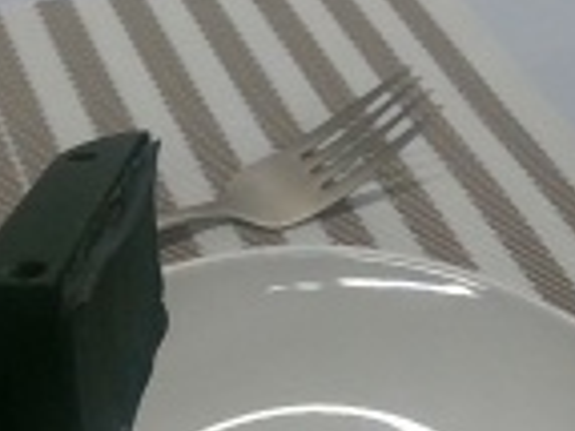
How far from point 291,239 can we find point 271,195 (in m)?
0.01

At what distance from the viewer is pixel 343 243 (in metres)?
0.23

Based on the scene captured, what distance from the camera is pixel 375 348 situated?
212 mm

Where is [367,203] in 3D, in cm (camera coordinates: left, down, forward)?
(-2.3, -0.3, 24.5)

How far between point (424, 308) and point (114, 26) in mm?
137

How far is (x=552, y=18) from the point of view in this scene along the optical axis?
31.0 cm

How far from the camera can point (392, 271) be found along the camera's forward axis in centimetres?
20.9

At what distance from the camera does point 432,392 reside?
8.29 inches

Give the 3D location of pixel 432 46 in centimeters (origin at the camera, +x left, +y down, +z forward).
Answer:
(-4.9, -5.7, 29.0)

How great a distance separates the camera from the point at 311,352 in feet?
0.69

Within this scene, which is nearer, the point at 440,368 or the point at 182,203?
the point at 440,368

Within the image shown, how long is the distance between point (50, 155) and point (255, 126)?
0.192 feet

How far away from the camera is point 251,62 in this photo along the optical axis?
0.899 feet

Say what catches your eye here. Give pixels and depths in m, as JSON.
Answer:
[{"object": "fork", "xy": [275, 187], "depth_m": 0.243}]

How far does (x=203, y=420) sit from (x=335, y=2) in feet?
0.52

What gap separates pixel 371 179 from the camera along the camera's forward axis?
0.821ft
